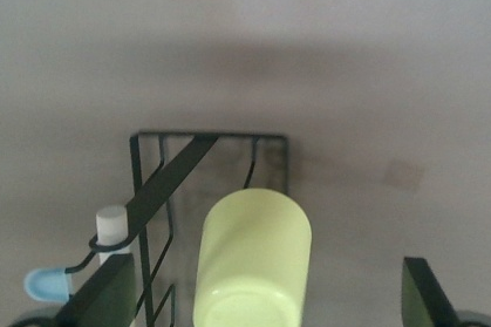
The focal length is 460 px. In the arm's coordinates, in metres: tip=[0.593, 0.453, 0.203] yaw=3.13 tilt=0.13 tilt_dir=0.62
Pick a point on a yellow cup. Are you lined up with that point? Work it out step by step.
Yellow cup: at (252, 273)
Going straight down, the gripper lands at: (314, 125)
Error right in the picture ≈ -0.020 m
Error up in the picture ≈ -0.037 m
Picture right, in the arm's axes = (cos(yaw), sin(yaw)) = (cos(3.13), sin(3.13)) = (-1.000, 0.012)
Picture up, in the arm's axes = (-sin(yaw), cos(yaw)) = (-0.012, -1.000)
Move = error right × picture right + error up × picture up = -0.020 × (-1.000, 0.012) + (-0.037) × (-0.012, -1.000) = (0.020, 0.037) m
New position = tip + move = (0.593, 0.453) + (0.020, 0.037) = (0.613, 0.490) m
Distance to move = √(0.020² + 0.037²) = 0.042 m
Lined up (within 0.02 m)? 0.042 ≥ 0.02, so no
